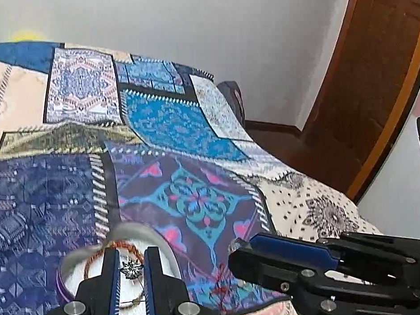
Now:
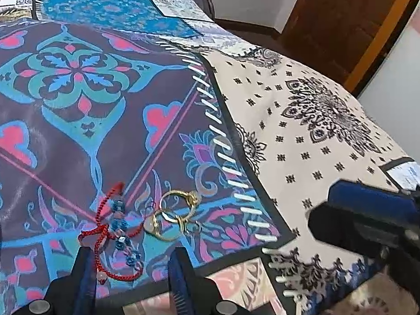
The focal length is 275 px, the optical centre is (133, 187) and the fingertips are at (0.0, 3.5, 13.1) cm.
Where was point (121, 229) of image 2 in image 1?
[228, 285]
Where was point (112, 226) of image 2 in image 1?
[224, 283]
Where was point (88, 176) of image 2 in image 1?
[210, 259]
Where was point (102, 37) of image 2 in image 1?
[201, 172]
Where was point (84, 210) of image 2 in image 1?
[209, 275]
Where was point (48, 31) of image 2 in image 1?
[171, 164]
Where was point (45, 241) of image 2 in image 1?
[195, 288]
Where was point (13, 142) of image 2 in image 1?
[173, 237]
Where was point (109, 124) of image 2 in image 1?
[218, 232]
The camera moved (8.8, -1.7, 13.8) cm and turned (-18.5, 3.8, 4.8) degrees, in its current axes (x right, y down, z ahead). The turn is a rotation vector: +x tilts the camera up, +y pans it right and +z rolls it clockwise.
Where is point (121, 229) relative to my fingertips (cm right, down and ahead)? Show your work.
Same point in image 1: (228, 285)
Lens distortion: too large to triangulate
Depth by eye ≈ 13.8 cm
Right of the camera = (x - centre x) * depth / focal length = (121 - 133) * 13.8 / 275 = -0.6 cm
Down from the camera = (y - centre y) * depth / focal length = (229 - 187) * 13.8 / 275 = 2.1 cm
From the fingertips = (right, down, depth) - fingertips = (-0.6, 2.1, 13.8) - (0.0, 3.5, 13.1) = (-0.6, -1.4, 0.7) cm
Between the fingers? maybe
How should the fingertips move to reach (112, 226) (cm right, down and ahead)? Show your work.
Same point in image 1: (224, 283)
Lens distortion: too large to triangulate
Depth by eye ≈ 13.8 cm
Right of the camera = (x - centre x) * depth / focal length = (112 - 133) * 13.8 / 275 = -1.1 cm
Down from the camera = (y - centre y) * depth / focal length = (226 - 187) * 13.8 / 275 = 2.0 cm
From the fingertips = (right, down, depth) - fingertips = (-1.1, 2.0, 13.8) - (0.0, 3.5, 13.1) = (-1.1, -1.5, 0.7) cm
Between the fingers? maybe
